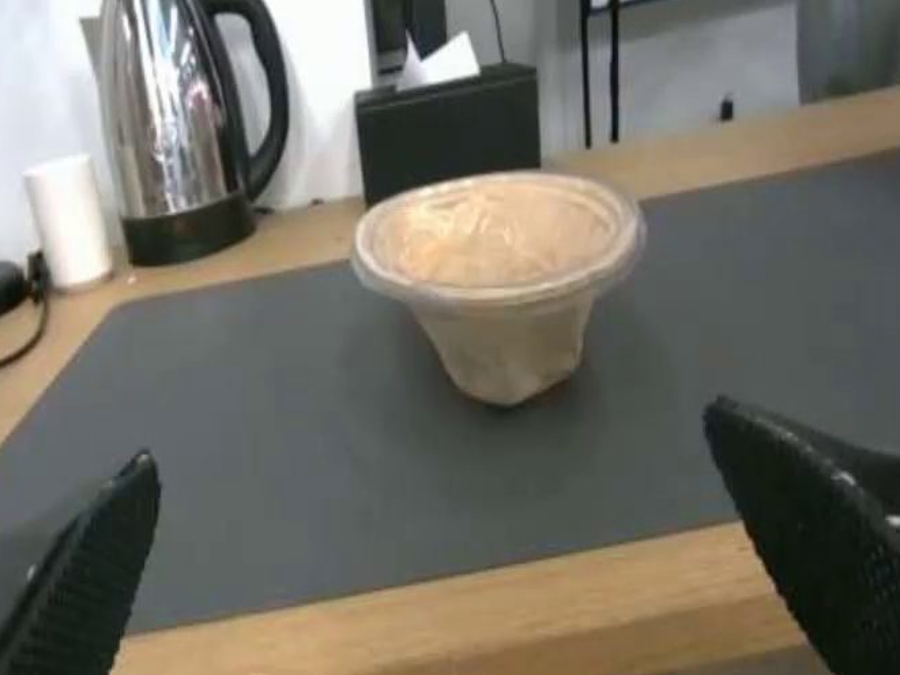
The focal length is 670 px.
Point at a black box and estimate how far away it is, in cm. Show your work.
Pixel: (475, 124)
Edge pixels: (360, 149), (538, 114)
Apparent size = √((538 - 360)² + (149 - 114)²) = 181 px
Physical size ≈ 19.6 cm
Distance from the camera = focal length × physical size / apparent size = 670 × 19.6 / 181 = 72.6 cm
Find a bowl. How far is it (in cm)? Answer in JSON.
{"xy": [503, 260], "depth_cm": 44.0}
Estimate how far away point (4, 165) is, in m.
0.831
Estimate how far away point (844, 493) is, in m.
0.087
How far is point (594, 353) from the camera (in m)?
0.385
